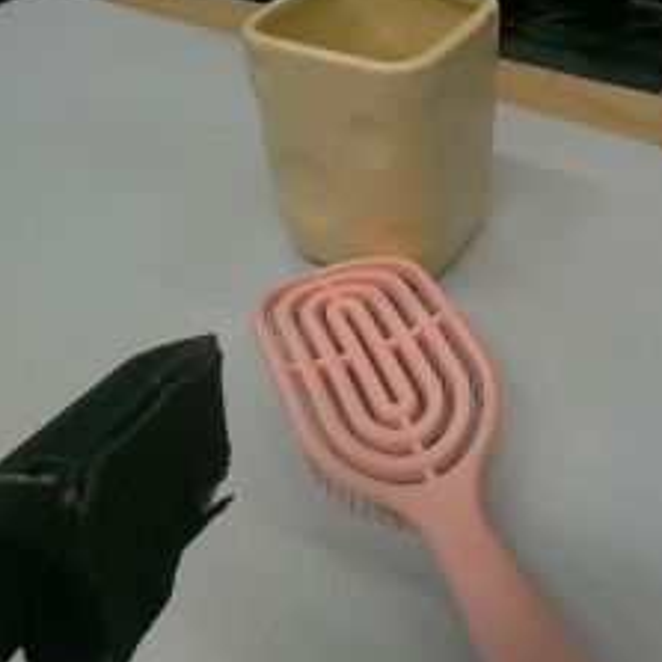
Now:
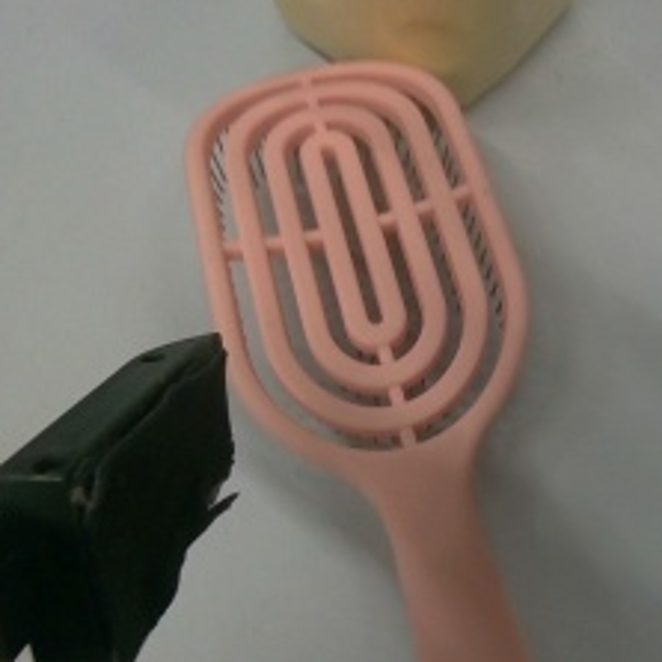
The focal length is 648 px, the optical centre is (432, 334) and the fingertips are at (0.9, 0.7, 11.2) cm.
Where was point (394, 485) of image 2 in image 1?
[425, 507]
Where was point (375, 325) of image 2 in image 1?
[395, 404]
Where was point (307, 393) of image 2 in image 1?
[357, 451]
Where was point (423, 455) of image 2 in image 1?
[442, 484]
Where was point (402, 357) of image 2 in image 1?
[417, 422]
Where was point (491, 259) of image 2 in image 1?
[466, 355]
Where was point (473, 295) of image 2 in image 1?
[459, 377]
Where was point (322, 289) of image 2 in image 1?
[356, 386]
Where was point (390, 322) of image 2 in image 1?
[405, 401]
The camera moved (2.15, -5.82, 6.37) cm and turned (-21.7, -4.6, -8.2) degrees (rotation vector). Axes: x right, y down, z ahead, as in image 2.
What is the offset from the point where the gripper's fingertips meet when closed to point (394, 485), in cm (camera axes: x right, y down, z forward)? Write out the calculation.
Same point in image 1: (425, 507)
Lens distortion: small
Without the rotation = (425, 507) rotated by (21.7, 4.6, 8.2) degrees = (470, 259)
Parallax in y = 259 − 485 = -226 px
Pixels from centre = 259 − 334 = -75 px
Depth = (focal length × move down − pixels from centre × move ahead) ÷ parallax = (648 × (-5.82) − (-75) × 6.37) ÷ (-226) = (-3771.36 − (-477.75)) ÷ (-226) = -3293.61 ÷ (-226) = 14.6 cm
Right of the camera = (x − centre x) × depth ÷ focal length = (394 − 432) × 14.6 ÷ 648 = -0.9 cm
Down from the camera = (y − centre y) × depth ÷ focal length = (485 − 334) × 14.6 ÷ 648 = 3.4 cm
Offset = (right, down, depth) − fingertips = (-0.9, 3.4, 14.6) − (0.9, 0.7, 11.2) = (-1.8, 2.7, 3.4) cm
Between the fingers? no
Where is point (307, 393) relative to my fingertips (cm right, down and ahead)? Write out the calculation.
Same point in image 1: (357, 451)
Lens distortion: small
Without the rotation = (357, 451) rotated by (21.7, 4.6, 8.2) degrees = (411, 195)
Parallax in y = 195 − 393 = -198 px
Pixels from centre = 195 − 334 = -139 px
Depth = (focal length × move down − pixels from centre × move ahead) ÷ parallax = (648 × (-5.82) − (-139) × 6.37) ÷ (-198) = (-3771.36 − (-885.43)) ÷ (-198) = -2885.93 ÷ (-198) = 14.6 cm
Right of the camera = (x − centre x) × depth ÷ focal length = (307 − 432) × 14.6 ÷ 648 = -2.8 cm
Down from the camera = (y − centre y) × depth ÷ focal length = (393 − 334) × 14.6 ÷ 648 = 1.3 cm
Offset = (right, down, depth) − fingertips = (-2.8, 1.3, 14.6) − (0.9, 0.7, 11.2) = (-3.7, 0.6, 3.4) cm
Between the fingers? no
